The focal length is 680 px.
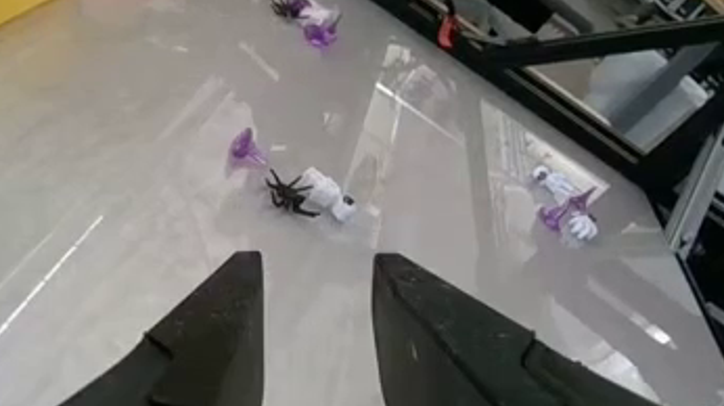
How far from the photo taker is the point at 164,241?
285mm

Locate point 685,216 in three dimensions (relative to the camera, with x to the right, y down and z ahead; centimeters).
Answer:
(31.2, 1.2, 71.9)

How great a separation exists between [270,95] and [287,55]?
0.066m

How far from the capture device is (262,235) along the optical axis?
12.88 inches

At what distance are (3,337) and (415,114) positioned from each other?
38.8cm

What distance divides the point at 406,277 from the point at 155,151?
0.249 meters

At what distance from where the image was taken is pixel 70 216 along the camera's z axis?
10.29 inches

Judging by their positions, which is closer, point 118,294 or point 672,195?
point 118,294

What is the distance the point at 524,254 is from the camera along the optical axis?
484 millimetres

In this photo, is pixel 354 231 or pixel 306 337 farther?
pixel 354 231

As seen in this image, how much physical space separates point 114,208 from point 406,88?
0.339m

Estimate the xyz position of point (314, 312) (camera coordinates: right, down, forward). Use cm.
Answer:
(-2.3, 5.0, 31.2)

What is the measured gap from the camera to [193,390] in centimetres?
6.2

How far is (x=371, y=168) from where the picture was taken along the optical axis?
44.0cm

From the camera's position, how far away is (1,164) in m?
0.256

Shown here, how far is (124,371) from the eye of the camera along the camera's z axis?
0.066m

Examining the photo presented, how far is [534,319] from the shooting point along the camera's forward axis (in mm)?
428

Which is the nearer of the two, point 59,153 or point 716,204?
point 59,153

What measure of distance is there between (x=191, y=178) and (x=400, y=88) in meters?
0.279

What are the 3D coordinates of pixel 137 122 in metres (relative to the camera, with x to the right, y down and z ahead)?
(-0.113, -0.040, 0.326)

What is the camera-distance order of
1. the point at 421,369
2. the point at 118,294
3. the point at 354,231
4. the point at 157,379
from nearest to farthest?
the point at 157,379
the point at 421,369
the point at 118,294
the point at 354,231

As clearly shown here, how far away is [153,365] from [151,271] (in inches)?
8.34

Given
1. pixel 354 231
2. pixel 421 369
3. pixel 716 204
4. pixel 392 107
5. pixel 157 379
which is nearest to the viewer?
pixel 157 379
